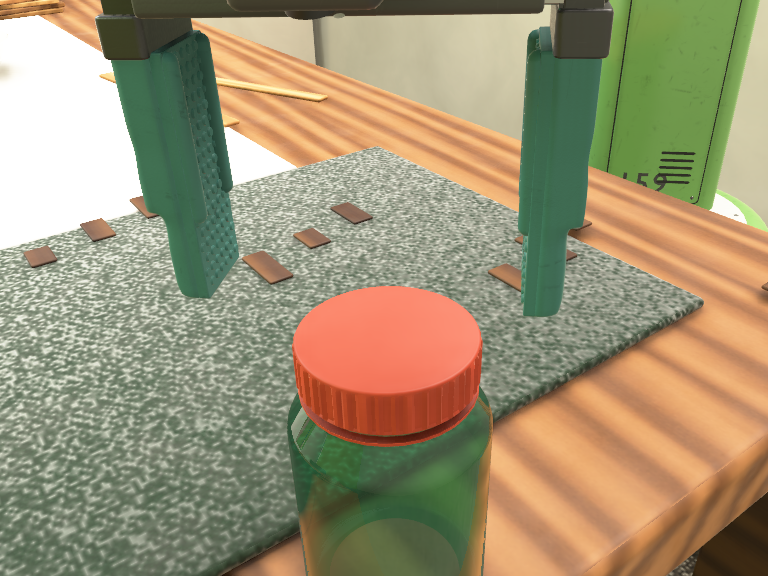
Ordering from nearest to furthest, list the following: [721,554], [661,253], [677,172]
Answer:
1. [661,253]
2. [721,554]
3. [677,172]

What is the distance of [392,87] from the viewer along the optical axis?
9.972 feet

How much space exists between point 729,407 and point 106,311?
1.347ft

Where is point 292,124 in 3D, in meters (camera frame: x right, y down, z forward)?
(-0.111, -0.199, 0.873)

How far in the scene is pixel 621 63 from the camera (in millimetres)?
973

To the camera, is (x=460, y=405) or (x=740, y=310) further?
(x=740, y=310)

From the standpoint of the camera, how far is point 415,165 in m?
0.73

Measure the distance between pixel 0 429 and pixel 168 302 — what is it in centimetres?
14.4

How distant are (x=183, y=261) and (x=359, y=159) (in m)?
0.55

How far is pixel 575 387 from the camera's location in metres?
0.43

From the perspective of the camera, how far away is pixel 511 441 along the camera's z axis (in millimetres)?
396

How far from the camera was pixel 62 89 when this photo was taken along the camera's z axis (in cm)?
100.8

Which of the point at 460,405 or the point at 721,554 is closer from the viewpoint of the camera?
the point at 460,405

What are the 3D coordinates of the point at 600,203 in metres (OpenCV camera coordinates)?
(0.198, -0.077, 0.655)

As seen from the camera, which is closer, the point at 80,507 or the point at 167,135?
the point at 167,135

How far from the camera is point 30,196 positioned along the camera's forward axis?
687 mm

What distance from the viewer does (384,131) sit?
84.1cm

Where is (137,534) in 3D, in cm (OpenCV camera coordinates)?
(-11.7, 11.7, 33.9)

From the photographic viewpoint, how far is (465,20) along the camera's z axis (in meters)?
2.55

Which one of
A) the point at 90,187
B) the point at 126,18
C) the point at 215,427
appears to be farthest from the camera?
the point at 90,187

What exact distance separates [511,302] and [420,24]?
8.121ft

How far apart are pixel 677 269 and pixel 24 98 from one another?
34.08 inches

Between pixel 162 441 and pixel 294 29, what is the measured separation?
3.15 m
